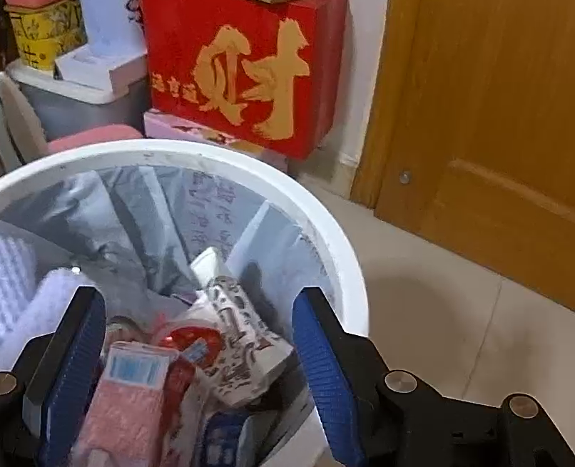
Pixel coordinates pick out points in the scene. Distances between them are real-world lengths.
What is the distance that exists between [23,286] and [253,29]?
629 millimetres

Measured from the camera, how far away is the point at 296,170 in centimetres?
102.2

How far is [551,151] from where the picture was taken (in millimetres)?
688

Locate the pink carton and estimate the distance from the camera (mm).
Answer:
[127, 413], 161 mm

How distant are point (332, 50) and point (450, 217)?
1.366 ft

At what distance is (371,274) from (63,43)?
0.88m

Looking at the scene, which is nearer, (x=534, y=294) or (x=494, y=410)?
(x=494, y=410)

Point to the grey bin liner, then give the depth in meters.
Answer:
[133, 208], 0.290 meters

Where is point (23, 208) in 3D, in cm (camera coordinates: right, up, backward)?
(-16.6, 1.3, -24.2)

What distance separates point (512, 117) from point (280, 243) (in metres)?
0.63

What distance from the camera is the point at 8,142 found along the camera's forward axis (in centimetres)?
34.0

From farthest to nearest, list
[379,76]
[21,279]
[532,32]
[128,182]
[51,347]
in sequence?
[379,76] > [532,32] > [128,182] > [21,279] > [51,347]

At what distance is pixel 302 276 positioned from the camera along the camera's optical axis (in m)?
0.25

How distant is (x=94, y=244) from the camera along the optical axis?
29.3cm

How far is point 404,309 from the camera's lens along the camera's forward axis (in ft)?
2.70

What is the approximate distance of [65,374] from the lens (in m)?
0.08

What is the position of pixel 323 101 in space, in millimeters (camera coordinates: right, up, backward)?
(74, 249, -815)

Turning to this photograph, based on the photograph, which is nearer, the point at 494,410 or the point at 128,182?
the point at 494,410

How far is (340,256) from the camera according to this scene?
215mm
